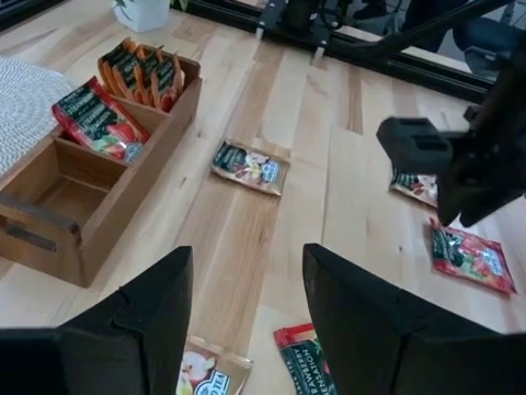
How big is the gap between the gripper tips and the wooden three-compartment tray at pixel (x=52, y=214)? Answer: 154 millimetres
